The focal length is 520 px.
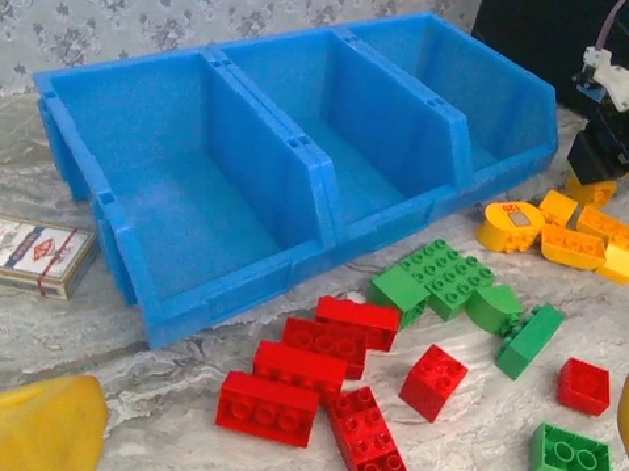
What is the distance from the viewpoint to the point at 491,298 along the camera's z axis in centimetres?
42.2

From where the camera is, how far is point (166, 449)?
13.64 inches

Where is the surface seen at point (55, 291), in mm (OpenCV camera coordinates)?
(-198, 43, 411)

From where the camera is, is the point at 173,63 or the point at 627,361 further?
the point at 173,63

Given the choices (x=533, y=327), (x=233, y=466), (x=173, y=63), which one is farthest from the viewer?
(x=173, y=63)

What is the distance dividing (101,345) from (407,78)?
36.2cm

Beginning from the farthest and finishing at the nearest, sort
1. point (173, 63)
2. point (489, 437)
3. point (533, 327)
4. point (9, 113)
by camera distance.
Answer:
point (9, 113) → point (173, 63) → point (533, 327) → point (489, 437)

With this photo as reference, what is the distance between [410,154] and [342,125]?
11.8 cm

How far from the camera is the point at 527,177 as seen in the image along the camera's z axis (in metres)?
0.557

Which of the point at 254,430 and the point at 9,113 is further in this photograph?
the point at 9,113

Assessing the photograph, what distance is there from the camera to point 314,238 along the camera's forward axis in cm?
41.4

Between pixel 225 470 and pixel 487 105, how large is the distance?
1.588ft

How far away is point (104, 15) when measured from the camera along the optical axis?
0.610 metres

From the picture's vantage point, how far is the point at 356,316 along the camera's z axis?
1.300 ft

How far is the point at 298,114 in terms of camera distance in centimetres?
60.5

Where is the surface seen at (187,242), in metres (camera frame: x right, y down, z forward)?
(-0.112, 0.005, 0.467)

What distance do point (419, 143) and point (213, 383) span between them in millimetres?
292

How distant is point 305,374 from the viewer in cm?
35.8

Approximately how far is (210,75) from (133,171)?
0.125m

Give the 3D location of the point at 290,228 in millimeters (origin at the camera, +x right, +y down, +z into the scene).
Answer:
(-20, -6, 446)

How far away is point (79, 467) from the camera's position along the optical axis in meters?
0.092

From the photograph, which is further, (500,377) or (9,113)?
(9,113)

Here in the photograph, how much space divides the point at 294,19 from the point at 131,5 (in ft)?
0.741
